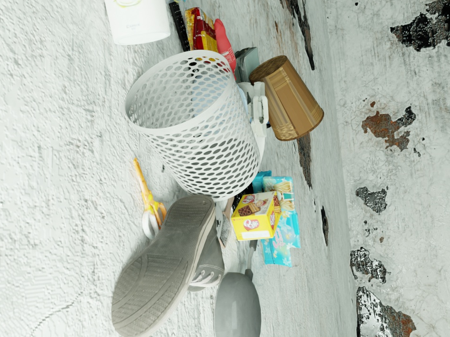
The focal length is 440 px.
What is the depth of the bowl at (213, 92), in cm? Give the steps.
Edge pixels: (187, 99), (251, 99)
Real span ≈ 12.8 cm
Span in the image = 251 − 187 = 64 px
Distance from the camera = focal length × real span / span in the image = 440 × 12.8 / 64 = 88.0 cm
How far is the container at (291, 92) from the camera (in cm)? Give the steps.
Edge pixels: (268, 59), (305, 134)
Real span ≈ 20.1 cm
Span in the image = √((305 − 268)² + (134 − 59)²) = 84 px
Distance from the camera = focal length × real span / span in the image = 440 × 20.1 / 84 = 105.3 cm
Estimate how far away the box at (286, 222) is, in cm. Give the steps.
Edge pixels: (270, 170), (283, 266)
Real span ≈ 23.7 cm
Span in the image = √((283 − 270)² + (266 − 170)²) = 97 px
Distance from the camera = focal length × real span / span in the image = 440 × 23.7 / 97 = 107.5 cm
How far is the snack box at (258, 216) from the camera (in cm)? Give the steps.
Edge pixels: (231, 216), (280, 216)
Real span ≈ 10.9 cm
Span in the image = 280 − 231 = 49 px
Distance from the camera = focal length × real span / span in the image = 440 × 10.9 / 49 = 97.9 cm
